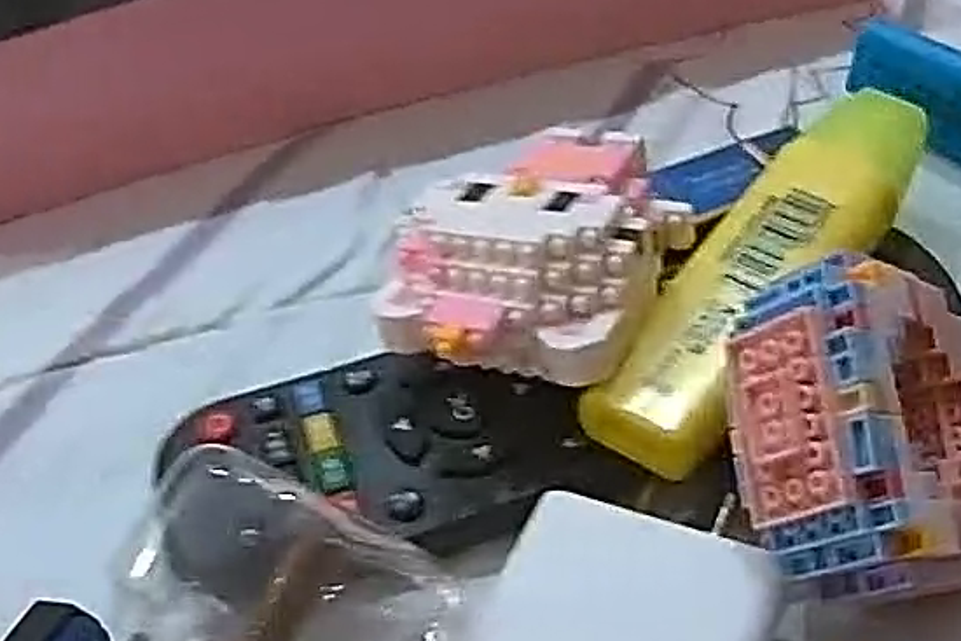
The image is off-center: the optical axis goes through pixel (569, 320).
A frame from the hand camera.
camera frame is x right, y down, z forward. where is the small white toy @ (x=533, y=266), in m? (-0.003, -0.005, 0.168)
